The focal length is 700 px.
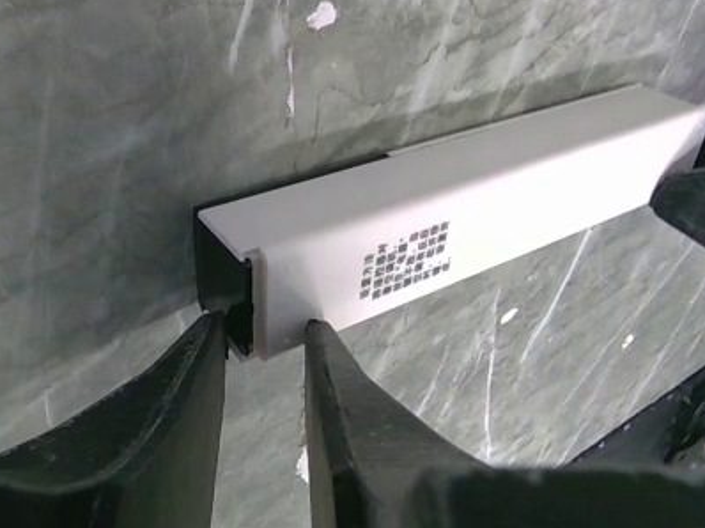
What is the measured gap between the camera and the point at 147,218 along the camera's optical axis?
0.139m

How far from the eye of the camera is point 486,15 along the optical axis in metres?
0.169

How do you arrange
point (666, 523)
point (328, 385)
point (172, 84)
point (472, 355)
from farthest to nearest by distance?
point (472, 355) → point (172, 84) → point (328, 385) → point (666, 523)

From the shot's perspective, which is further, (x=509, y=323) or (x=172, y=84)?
(x=509, y=323)

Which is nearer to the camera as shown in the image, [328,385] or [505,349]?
[328,385]

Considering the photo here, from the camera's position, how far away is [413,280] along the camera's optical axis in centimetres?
16.1

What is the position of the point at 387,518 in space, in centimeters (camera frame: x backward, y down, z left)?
(-4.4, 1.6, -0.2)

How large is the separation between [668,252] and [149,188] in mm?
242

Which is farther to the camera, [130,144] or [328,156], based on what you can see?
[328,156]

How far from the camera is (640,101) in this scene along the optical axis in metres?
0.204

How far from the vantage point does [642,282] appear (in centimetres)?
30.4

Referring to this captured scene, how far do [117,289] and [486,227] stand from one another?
86 mm

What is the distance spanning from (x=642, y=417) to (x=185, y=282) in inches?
12.53

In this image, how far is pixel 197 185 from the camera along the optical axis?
14.3 centimetres

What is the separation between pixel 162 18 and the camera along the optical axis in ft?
0.394

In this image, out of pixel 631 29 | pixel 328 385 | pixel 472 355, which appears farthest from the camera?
pixel 472 355

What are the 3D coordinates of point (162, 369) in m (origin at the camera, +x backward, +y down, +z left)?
(-0.108, 0.017, 0.030)

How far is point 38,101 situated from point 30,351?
0.175ft

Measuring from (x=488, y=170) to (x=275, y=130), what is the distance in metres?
0.051

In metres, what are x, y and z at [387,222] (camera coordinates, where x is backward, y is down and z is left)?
(-0.146, -0.009, -0.007)

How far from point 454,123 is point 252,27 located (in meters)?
0.068

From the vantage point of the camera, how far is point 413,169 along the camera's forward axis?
161 mm

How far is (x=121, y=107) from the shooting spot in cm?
12.4
